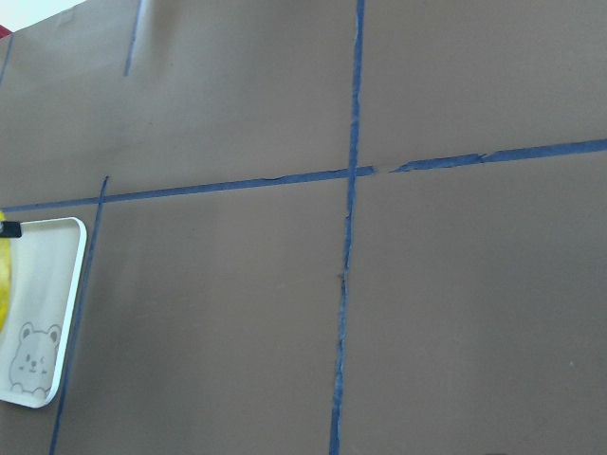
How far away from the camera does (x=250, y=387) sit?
459 millimetres

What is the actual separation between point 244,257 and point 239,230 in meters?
0.034

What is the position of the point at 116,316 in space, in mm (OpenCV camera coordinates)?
(-249, 119, 579)

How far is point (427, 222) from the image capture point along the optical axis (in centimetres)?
41.3

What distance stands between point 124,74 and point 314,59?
35.2cm

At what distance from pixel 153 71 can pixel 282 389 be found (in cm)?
50.6

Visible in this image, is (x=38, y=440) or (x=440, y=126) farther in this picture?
(x=38, y=440)

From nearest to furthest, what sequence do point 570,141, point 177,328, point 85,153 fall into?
point 570,141
point 177,328
point 85,153

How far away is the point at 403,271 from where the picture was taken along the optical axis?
0.413 metres

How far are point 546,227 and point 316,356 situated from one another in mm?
239

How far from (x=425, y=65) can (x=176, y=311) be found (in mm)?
397

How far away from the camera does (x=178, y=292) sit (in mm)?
538

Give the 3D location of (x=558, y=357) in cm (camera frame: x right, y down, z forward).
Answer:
(19.6, 10.2, 33.9)

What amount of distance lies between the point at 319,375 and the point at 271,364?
5.5 cm

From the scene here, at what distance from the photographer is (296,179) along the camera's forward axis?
0.495m

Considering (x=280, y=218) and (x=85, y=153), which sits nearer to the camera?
(x=280, y=218)

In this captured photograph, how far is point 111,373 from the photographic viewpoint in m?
0.558

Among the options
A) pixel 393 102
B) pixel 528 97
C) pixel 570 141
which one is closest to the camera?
pixel 570 141

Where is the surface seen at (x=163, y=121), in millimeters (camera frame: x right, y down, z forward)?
(-202, -150, 629)

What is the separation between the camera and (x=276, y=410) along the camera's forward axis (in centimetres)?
43.8

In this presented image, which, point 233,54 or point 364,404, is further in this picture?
point 233,54

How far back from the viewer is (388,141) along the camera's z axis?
0.453m

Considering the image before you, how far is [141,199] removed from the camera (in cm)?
61.1
